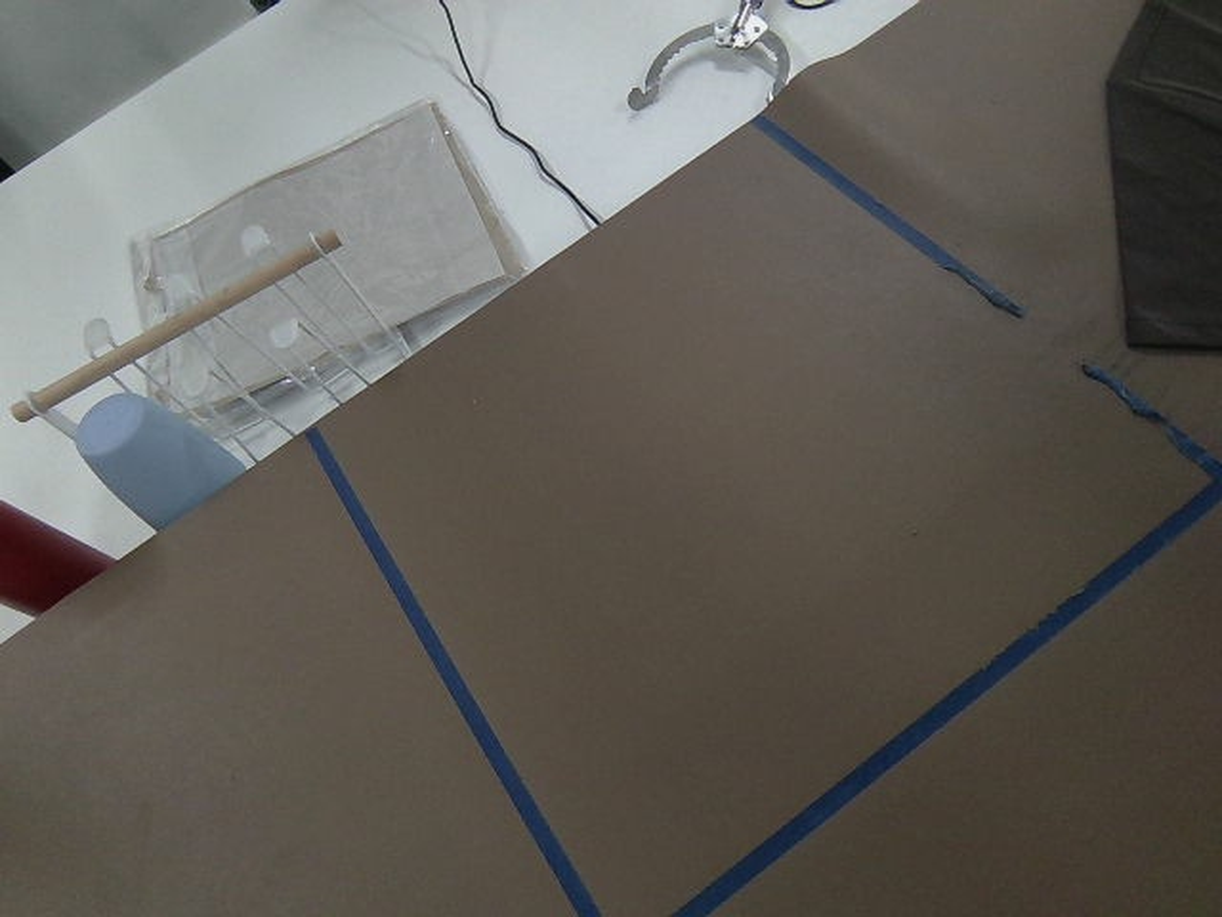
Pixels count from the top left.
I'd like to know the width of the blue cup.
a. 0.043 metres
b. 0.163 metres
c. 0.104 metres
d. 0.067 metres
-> d
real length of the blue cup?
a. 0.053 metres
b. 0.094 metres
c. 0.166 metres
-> b
